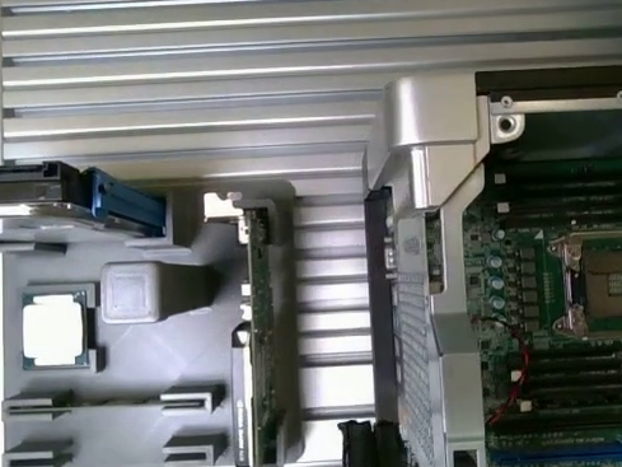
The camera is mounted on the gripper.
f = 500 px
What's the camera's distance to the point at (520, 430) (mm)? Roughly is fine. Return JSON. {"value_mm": 341}
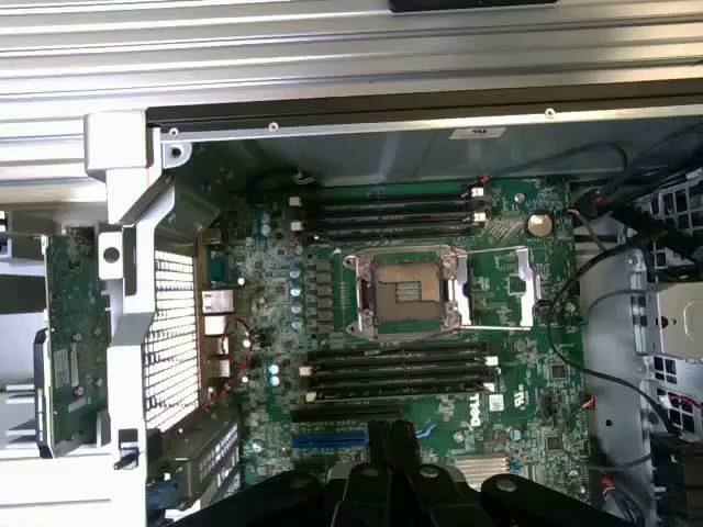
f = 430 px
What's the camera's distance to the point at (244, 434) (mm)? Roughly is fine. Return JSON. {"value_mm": 355}
